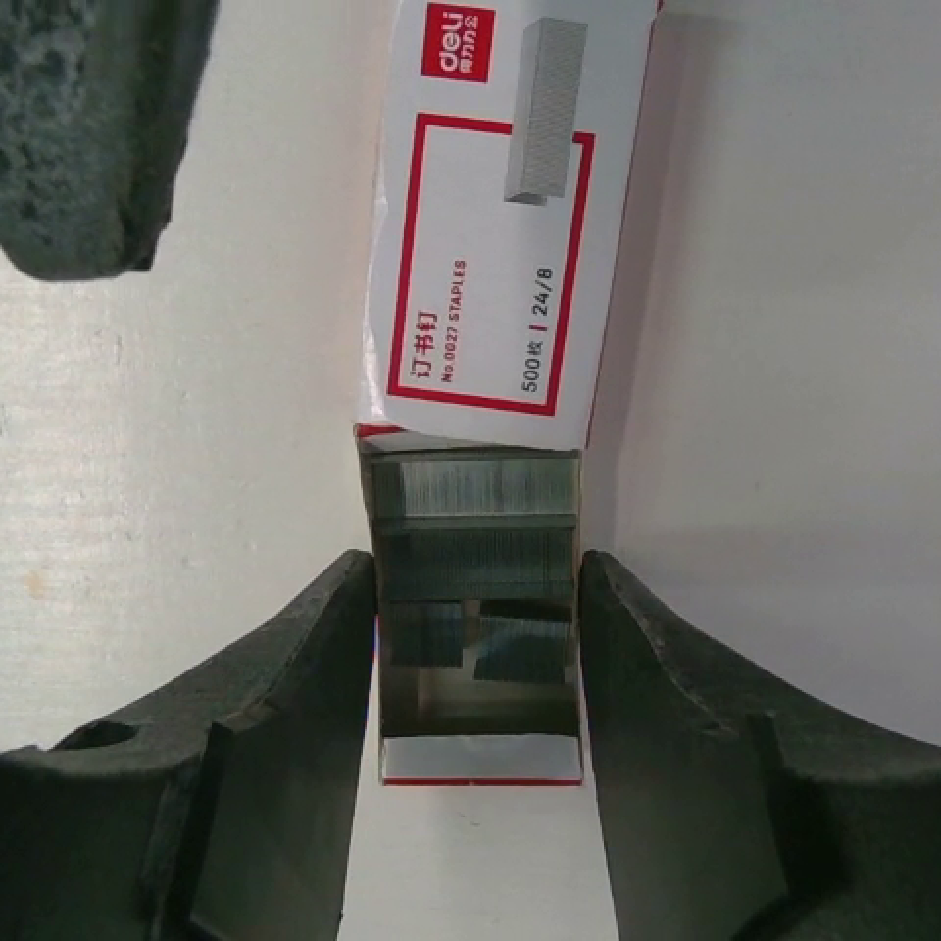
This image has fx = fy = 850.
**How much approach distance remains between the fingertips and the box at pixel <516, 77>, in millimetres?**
Approximately 41 millimetres.

